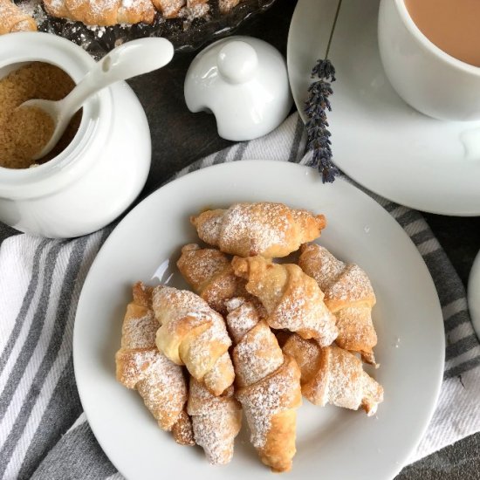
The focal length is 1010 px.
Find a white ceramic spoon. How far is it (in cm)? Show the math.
Position in the image: (104, 78)
Opposite edges: (34, 158), (165, 39)
Span in the image = √((165 - 34)² + (158 - 39)²) = 177 px
True span ≈ 8.6 cm
Depth = focal length · true span / span in the image = 1010 · 8.6 / 177 = 49.1 cm
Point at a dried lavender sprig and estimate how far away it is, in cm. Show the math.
Position in the image: (320, 120)
Opposite edges: (319, 59), (324, 182)
Span in the image = √((324 - 319)² + (182 - 59)²) = 123 px
True span ≈ 6.9 cm
Depth = focal length · true span / span in the image = 1010 · 6.9 / 123 = 56.7 cm
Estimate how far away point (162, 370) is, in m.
0.563
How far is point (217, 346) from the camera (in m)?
0.544
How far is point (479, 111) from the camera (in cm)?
53.5
